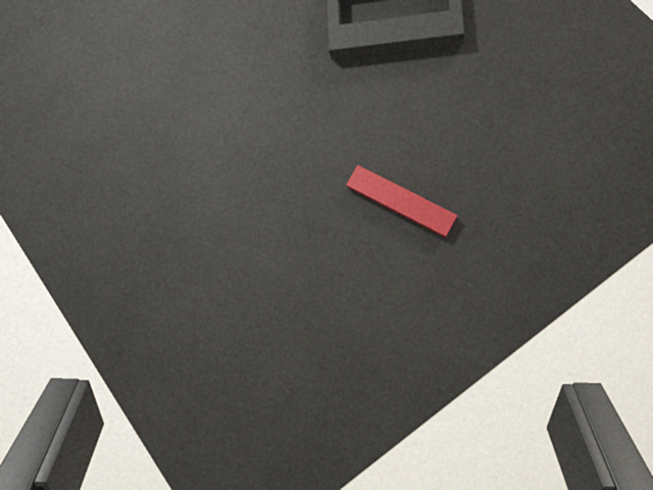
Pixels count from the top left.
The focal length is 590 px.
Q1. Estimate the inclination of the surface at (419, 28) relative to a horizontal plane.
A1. ~0°

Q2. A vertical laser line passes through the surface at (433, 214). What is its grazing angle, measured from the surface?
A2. ~90°

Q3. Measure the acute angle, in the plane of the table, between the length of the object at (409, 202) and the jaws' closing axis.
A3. ~30°

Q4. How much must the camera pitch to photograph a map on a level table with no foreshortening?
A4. ~14°

